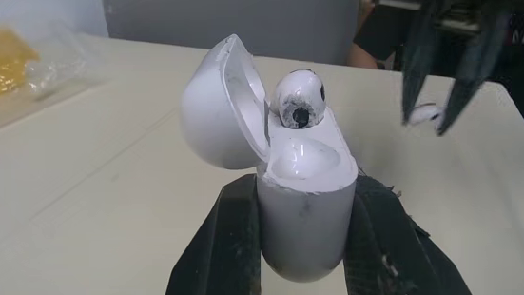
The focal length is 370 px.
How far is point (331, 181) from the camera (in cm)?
7.1
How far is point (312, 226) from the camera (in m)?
0.072
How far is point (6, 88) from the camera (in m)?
0.438
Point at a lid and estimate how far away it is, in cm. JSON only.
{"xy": [224, 107], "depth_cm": 7.0}
